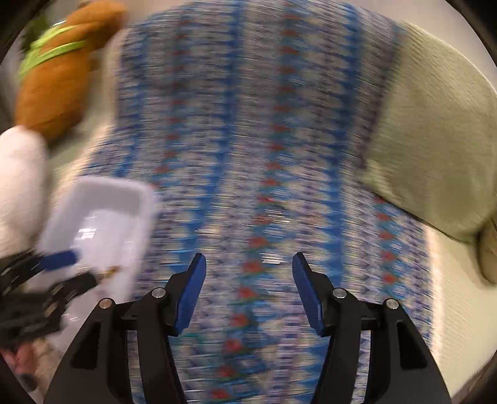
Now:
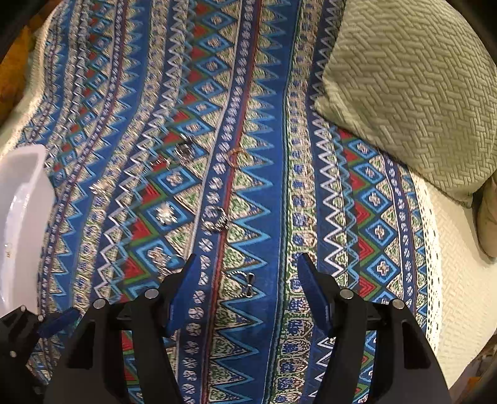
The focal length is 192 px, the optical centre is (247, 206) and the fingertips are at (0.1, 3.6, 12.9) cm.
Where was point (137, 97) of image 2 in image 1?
[224, 155]
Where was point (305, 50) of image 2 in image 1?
[355, 132]
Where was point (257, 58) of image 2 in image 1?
[320, 137]
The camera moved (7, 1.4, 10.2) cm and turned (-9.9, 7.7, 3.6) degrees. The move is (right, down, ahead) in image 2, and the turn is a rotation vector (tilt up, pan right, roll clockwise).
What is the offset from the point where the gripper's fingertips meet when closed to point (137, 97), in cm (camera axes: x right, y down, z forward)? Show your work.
Match in image 1: (224, 155)
Lens distortion: too large to triangulate
Depth by eye ~ 21.3 cm
Right of the camera ~ -16.2 cm
Down from the camera ~ -16.1 cm
From the fingertips = (right, down, depth) - fingertips = (-16.2, -16.1, 21.3) - (0.1, 3.6, 12.9) = (-16.3, -19.7, 8.4) cm
Would the fingertips close on that exact spot? no
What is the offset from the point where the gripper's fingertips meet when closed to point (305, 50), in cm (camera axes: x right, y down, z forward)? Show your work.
Match in image 1: (355, 132)
Lens distortion: too large to triangulate
Depth by eye ~ 18.3 cm
Right of the camera ~ 7.8 cm
Down from the camera ~ -20.9 cm
From the fingertips = (right, down, depth) - fingertips = (7.8, -20.9, 18.3) - (0.1, 3.6, 12.9) = (7.7, -24.5, 5.4) cm
Would the fingertips close on that exact spot? no
